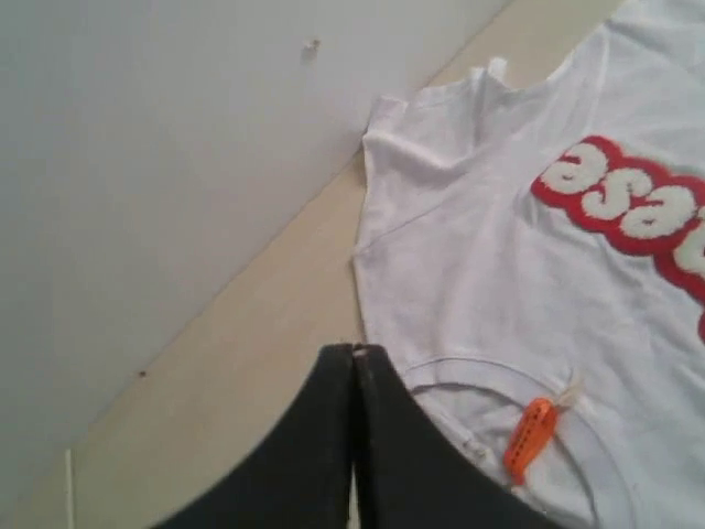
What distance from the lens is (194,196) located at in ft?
1.787

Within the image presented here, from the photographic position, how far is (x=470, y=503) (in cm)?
6.3

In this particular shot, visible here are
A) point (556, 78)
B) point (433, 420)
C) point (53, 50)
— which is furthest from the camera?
point (556, 78)

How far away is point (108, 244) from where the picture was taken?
20.74 inches

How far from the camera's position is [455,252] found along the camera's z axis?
1.454ft

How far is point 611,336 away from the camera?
0.331 meters

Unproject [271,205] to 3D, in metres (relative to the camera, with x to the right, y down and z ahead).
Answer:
(-0.086, -0.038, 0.594)

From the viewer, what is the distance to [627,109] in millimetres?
420

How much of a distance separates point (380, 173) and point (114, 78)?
261 mm

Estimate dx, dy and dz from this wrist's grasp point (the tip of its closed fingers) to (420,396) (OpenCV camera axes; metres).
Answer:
(0.049, 0.080, 0.270)

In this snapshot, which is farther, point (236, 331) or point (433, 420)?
point (236, 331)

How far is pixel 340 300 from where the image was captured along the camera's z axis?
49.5 centimetres

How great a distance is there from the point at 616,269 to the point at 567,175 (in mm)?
90

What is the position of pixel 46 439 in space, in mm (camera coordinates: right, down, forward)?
(-341, 223, 615)

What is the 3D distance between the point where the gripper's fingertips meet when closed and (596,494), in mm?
238

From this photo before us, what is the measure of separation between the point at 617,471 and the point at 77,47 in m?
0.468

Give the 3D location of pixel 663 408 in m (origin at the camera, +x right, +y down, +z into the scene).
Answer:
(0.168, 0.090, 0.294)

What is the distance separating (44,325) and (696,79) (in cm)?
60.5

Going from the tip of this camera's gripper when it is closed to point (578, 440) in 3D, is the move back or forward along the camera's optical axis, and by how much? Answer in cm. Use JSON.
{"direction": "forward", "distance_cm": 19.1}

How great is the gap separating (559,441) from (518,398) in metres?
0.036

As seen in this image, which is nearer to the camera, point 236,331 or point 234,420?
point 234,420

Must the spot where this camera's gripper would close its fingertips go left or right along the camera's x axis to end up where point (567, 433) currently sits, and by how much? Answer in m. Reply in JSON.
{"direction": "right", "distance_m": 0.124}

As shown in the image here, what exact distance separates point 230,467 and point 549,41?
485mm

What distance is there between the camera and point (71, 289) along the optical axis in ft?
1.747

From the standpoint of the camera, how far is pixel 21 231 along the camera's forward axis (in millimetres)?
481

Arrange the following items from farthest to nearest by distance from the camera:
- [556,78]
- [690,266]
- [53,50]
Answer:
[556,78], [53,50], [690,266]

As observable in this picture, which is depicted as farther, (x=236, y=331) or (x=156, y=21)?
(x=236, y=331)
